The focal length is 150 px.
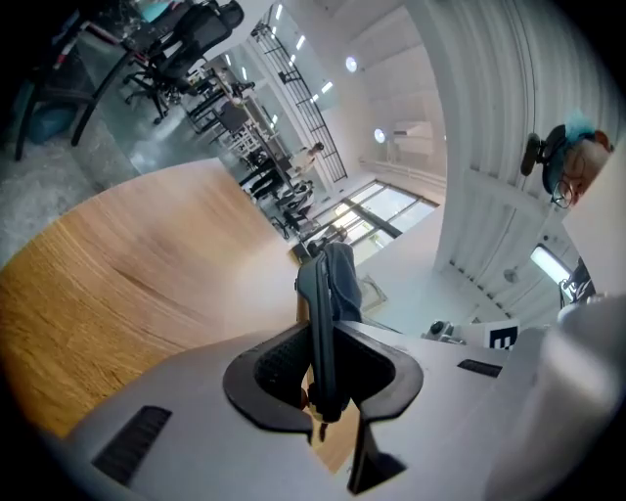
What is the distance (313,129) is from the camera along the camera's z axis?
16.096 feet

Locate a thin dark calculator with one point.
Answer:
[316, 293]

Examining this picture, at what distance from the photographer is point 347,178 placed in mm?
6449

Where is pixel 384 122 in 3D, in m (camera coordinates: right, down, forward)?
(2.503, -4.635, 4.214)

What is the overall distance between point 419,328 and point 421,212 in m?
3.387

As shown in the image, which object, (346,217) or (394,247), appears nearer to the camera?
(394,247)

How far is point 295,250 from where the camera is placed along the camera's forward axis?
3.224 feet

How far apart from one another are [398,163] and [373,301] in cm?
523.9

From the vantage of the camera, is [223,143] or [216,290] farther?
[223,143]

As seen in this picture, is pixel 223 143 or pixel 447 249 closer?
pixel 447 249

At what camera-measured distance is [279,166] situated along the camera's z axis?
1235mm

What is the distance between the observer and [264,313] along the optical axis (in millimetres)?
295

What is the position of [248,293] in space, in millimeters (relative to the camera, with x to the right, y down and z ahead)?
(-145, 96, 291)

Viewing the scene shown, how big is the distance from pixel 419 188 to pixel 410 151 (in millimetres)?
1320

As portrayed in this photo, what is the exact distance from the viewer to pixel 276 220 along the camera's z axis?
10.454 ft

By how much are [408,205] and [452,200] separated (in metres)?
3.162

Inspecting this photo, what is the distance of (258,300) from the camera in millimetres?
306

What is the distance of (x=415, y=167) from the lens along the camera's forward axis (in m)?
4.260
